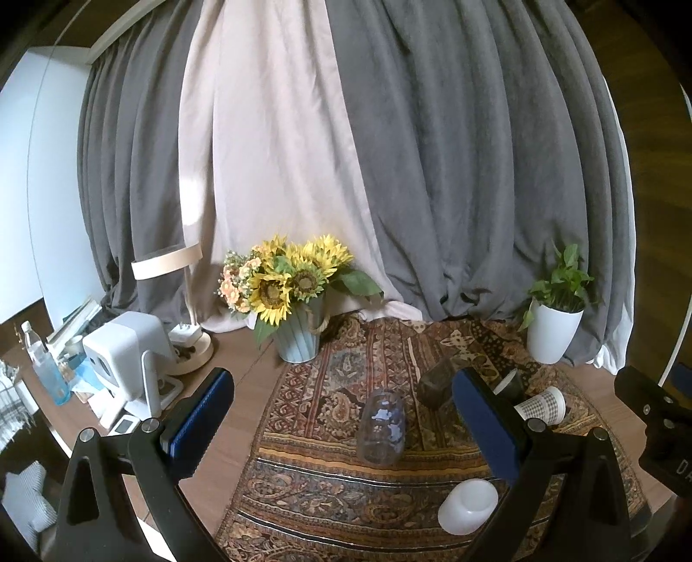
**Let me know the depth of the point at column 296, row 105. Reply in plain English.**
The point at column 296, row 105 appears at a camera distance of 48.2 cm.

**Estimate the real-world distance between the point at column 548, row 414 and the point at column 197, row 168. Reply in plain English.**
The Euclidean distance from the point at column 548, row 414 to the point at column 197, row 168 measures 95.1 cm.

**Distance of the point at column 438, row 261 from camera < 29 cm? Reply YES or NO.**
NO

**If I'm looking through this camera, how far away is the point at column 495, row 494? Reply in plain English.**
Judging by eye, the point at column 495, row 494 is 20.9 cm from the camera.

